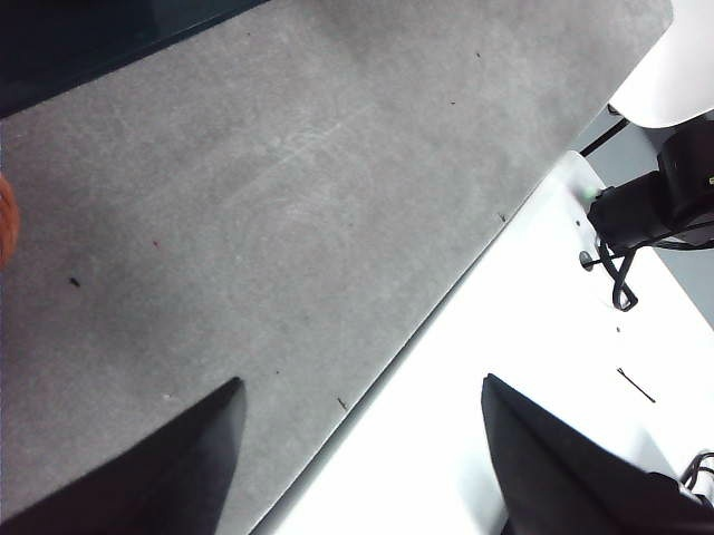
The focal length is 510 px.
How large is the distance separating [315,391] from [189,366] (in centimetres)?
7.4

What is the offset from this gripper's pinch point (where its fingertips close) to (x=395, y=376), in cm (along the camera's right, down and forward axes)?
(1.9, 4.2, 21.0)

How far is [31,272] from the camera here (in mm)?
241

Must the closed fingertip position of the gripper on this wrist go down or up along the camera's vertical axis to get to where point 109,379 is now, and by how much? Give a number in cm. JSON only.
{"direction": "down", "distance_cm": 2.4}

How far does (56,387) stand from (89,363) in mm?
17

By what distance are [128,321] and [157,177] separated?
0.270ft

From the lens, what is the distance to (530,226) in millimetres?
448

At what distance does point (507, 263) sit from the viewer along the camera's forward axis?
41.9 cm

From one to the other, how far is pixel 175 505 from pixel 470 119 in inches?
16.37

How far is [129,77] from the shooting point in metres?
0.292

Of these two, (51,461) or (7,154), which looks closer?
(51,461)

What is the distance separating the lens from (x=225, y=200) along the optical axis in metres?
0.303

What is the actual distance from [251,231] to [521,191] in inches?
10.23

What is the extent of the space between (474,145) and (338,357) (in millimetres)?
232

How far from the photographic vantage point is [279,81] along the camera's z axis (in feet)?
1.140

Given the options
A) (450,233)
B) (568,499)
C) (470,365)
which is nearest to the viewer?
(568,499)

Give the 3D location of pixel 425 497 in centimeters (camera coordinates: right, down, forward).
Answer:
(3.8, 14.5, 32.0)

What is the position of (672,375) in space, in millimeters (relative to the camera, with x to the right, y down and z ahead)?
(301, 105, 500)

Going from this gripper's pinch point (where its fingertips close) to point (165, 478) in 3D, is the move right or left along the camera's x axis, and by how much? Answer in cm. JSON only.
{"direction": "left", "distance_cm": 3.3}

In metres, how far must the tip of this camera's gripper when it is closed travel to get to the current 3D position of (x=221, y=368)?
0.173

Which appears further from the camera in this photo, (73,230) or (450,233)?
(450,233)

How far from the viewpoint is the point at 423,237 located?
37.8cm

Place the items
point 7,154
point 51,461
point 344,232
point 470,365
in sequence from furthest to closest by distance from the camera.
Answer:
point 470,365
point 344,232
point 7,154
point 51,461

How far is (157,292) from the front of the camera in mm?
268

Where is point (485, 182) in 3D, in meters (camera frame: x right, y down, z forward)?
(0.103, -0.074, 0.433)

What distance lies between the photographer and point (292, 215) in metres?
0.324
